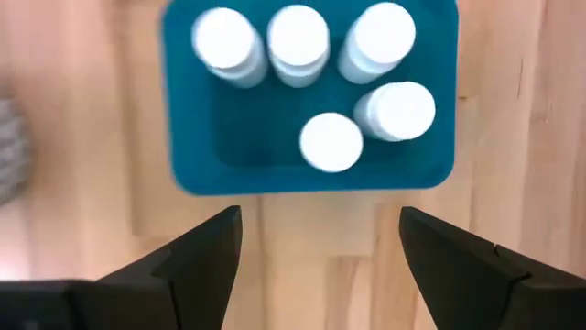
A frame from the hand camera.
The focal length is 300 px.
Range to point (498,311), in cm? about 6.1 cm
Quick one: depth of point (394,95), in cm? about 18.3 cm
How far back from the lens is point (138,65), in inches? about 9.8 in
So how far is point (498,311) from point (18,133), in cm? about 33.8 cm
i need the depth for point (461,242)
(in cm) about 7.5 cm
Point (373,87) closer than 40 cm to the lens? yes
